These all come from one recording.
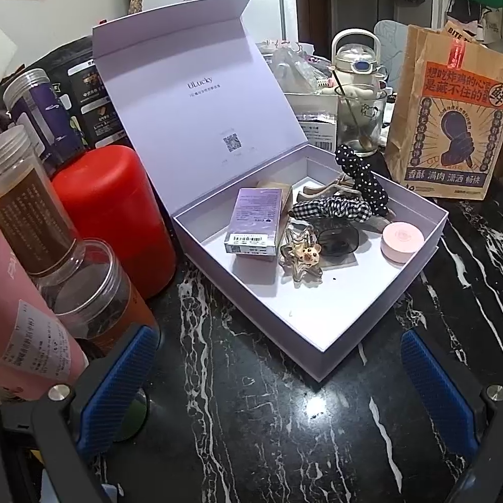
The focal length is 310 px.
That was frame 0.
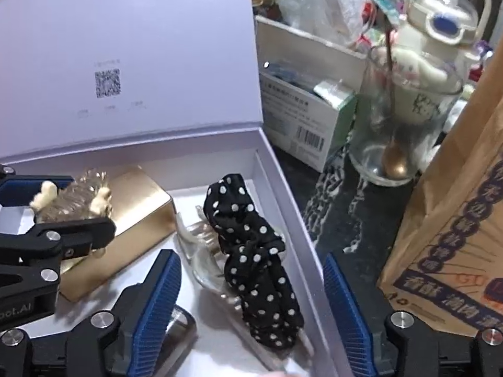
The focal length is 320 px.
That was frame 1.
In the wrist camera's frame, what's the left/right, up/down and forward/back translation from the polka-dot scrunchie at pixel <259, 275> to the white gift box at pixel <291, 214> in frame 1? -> 2.0 centimeters right, 2.1 centimeters up, 5.1 centimeters forward
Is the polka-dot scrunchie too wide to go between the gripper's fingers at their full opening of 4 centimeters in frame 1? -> no
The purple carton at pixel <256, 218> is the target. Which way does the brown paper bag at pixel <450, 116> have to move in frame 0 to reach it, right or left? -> left
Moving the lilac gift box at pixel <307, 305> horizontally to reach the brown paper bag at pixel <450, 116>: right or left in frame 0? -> right
